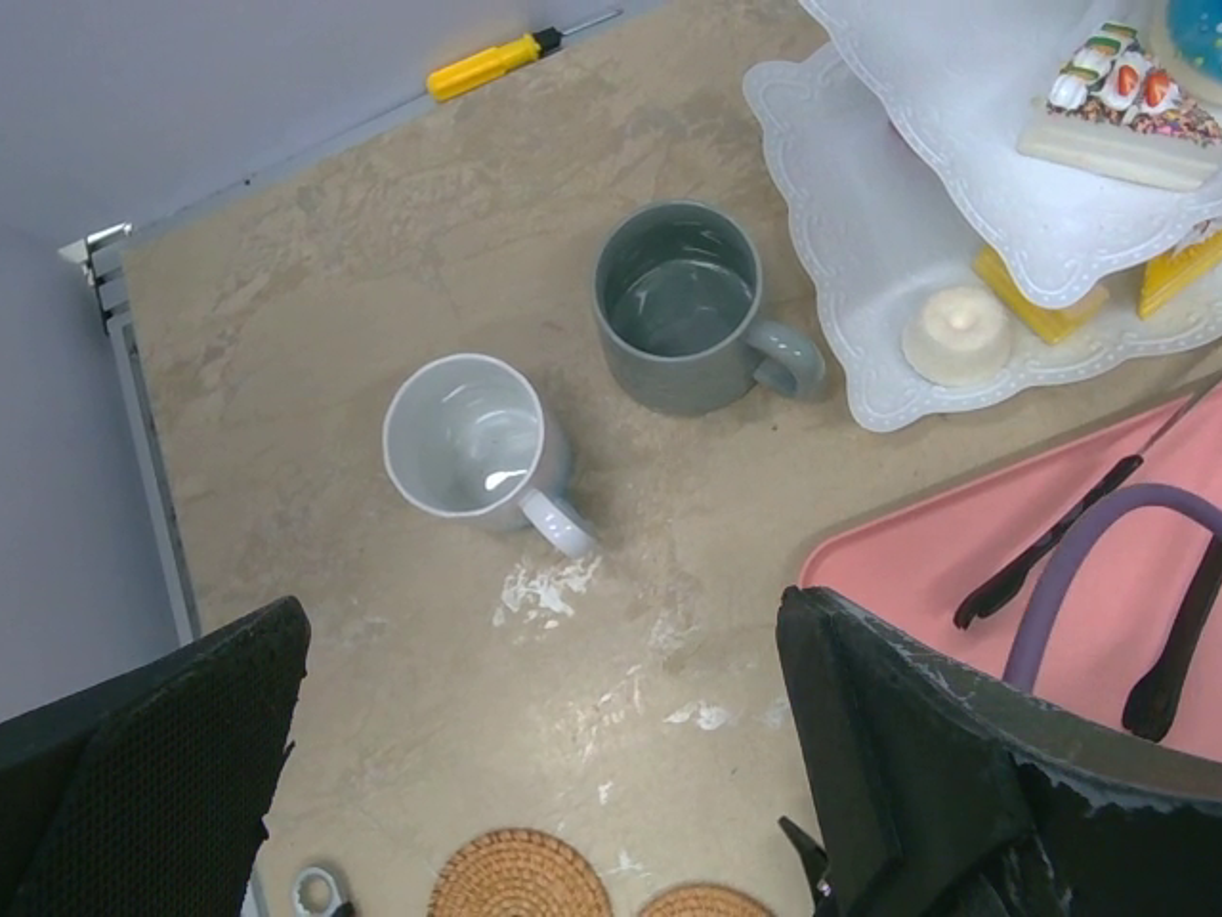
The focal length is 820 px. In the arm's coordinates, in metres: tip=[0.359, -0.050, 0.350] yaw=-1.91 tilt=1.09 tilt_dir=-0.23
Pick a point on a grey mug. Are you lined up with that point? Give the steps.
Grey mug: pixel (678, 373)
Where the gripper would land if it went straight down: (695, 650)
Error right in the picture ≈ 0.000 m
Error up in the picture ≈ 0.139 m
Picture right, in the arm's axes = (cos(yaw), sin(yaw)) = (cos(-1.91), sin(-1.91)) = (-0.333, -0.943)
Picture up, in the arm's axes = (-sin(yaw), cos(yaw)) = (0.943, -0.333)
Move = error right × picture right + error up × picture up = 0.000 × (-0.333, -0.943) + 0.139 × (0.943, -0.333) = (0.131, -0.046) m
Goal = tip + move = (0.359, -0.050) + (0.131, -0.046) = (0.490, -0.096) m
Length of the move = √(0.131² + (-0.046)²) = 0.139 m
Lined up (within 0.02 m)? 0.139 ≥ 0.02, so no
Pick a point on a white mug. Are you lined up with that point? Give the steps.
White mug: pixel (476, 447)
Where the gripper would land if it went straight down: (695, 650)
Error right in the picture ≈ -0.131 m
Error up in the picture ≈ 0.122 m
Picture right, in the arm's axes = (cos(yaw), sin(yaw)) = (cos(-1.91), sin(-1.91)) = (-0.333, -0.943)
Picture up, in the arm's axes = (-sin(yaw), cos(yaw)) = (0.943, -0.333)
Move = error right × picture right + error up × picture up = -0.131 × (-0.333, -0.943) + 0.122 × (0.943, -0.333) = (0.159, 0.083) m
Goal = tip + move = (0.359, -0.050) + (0.159, 0.083) = (0.518, 0.033) m
Length of the move = √(0.159² + 0.083²) = 0.179 m
Lined up (within 0.02 m)? 0.179 ≥ 0.02, so no
